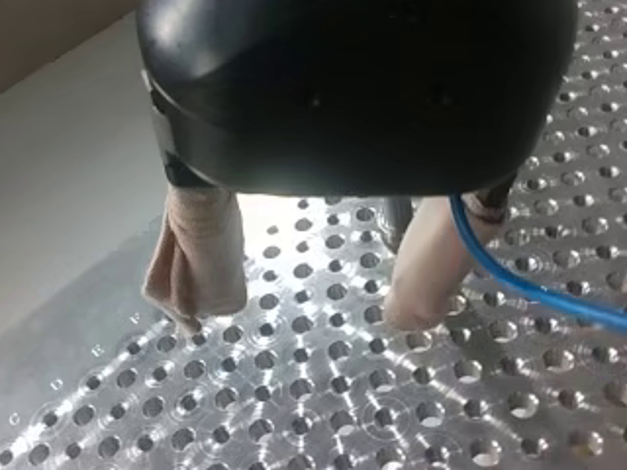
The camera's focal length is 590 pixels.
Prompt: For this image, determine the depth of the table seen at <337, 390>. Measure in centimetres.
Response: The camera is 21 cm from the table seen at <337, 390>.

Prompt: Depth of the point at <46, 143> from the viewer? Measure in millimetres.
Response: Approximately 1802 mm.

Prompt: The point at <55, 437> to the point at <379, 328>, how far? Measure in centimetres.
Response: I'd say 13 cm.

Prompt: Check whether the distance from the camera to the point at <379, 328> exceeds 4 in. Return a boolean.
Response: True

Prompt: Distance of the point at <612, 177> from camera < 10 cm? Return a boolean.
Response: False

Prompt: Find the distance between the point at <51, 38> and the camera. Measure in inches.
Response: Maybe 87 in.

